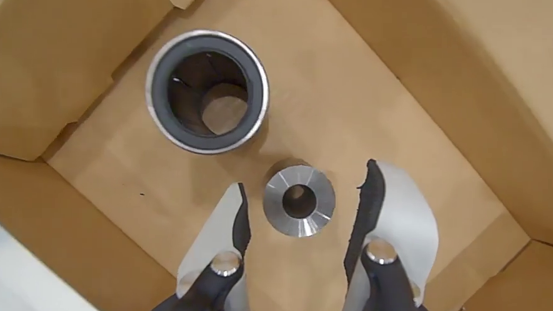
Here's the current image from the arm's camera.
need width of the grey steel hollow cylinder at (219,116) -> 0.050 metres
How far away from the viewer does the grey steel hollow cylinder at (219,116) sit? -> 0.189 metres
